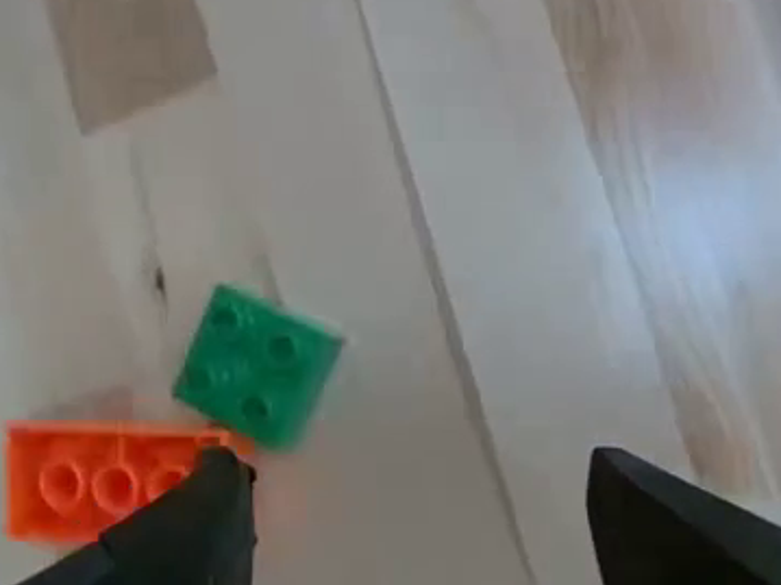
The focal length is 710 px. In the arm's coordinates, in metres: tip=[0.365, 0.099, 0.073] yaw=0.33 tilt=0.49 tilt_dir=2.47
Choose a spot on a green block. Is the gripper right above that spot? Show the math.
Green block: at (262, 357)
Spot straight below the gripper: (476, 452)
Gap right in the picture ~ -0.051 m
Gap up in the picture ~ 0.024 m
Picture right, in the arm's axes = (cos(yaw), sin(yaw)) = (cos(0.33), sin(0.33)) = (0.946, 0.324)
Picture up, in the arm's axes = (-sin(yaw), cos(yaw)) = (-0.324, 0.946)
Move = gap right * picture right + gap up * picture up = -0.051 * (0.946, 0.324) + 0.024 * (-0.324, 0.946) = (-0.056, 0.006) m
Goal = tip + move = (0.365, 0.099) + (-0.056, 0.006) = (0.309, 0.105) m
Distance to move = sqrt((-0.056)**2 + 0.006**2) = 0.056 m
Lined up (within 0.02 m)? 0.056 >= 0.02, so no
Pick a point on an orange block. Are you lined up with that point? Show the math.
Orange block: at (92, 468)
Spot straight below the gripper: (476, 452)
Gap right in the picture ~ -0.098 m
Gap up in the picture ~ -0.006 m
Picture right, in the arm's axes = (cos(yaw), sin(yaw)) = (cos(0.33), sin(0.33)) = (0.946, 0.324)
Picture up, in the arm's axes = (-sin(yaw), cos(yaw)) = (-0.324, 0.946)
Move = gap right * picture right + gap up * picture up = -0.098 * (0.946, 0.324) + (-0.006) * (-0.324, 0.946) = (-0.091, -0.037) m
Goal = tip + move = (0.365, 0.099) + (-0.091, -0.037) = (0.274, 0.062) m
Distance to move = sqrt((-0.091)**2 + (-0.037)**2) = 0.098 m
Lined up (within 0.02 m)? 0.098 >= 0.02, so no
